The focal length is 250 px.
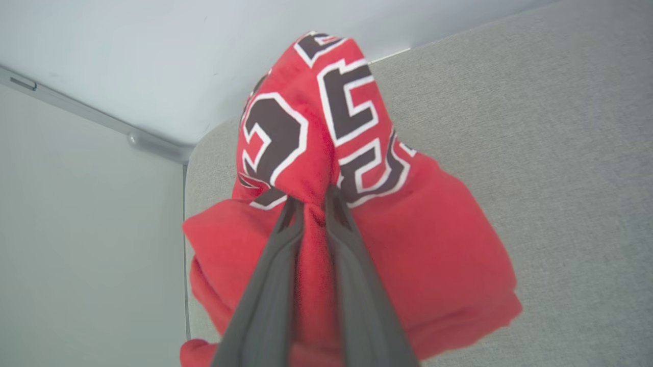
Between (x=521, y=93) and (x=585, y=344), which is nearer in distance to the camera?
(x=585, y=344)

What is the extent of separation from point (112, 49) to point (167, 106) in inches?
6.73

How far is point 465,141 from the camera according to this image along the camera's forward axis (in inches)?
10.63

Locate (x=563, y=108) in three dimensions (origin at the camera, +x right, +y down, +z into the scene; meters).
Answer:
(0.252, -0.071, 0.252)

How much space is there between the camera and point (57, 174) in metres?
0.418

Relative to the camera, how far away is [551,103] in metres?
0.258

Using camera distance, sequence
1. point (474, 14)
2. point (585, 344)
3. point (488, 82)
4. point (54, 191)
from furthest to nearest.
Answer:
point (474, 14)
point (54, 191)
point (488, 82)
point (585, 344)

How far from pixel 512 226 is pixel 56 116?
0.732 meters

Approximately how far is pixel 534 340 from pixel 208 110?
68.9cm

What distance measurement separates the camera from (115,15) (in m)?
0.355

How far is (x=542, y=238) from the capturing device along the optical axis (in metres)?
0.225

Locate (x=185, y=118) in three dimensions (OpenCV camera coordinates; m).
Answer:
(-0.349, -0.144, 0.618)

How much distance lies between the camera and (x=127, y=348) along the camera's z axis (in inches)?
17.32

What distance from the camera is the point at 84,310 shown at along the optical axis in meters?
0.396

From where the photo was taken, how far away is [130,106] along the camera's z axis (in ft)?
1.770

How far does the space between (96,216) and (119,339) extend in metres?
0.233

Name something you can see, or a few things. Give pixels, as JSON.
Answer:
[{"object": "garment", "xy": [438, 255]}]

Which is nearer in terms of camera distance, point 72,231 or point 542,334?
point 542,334
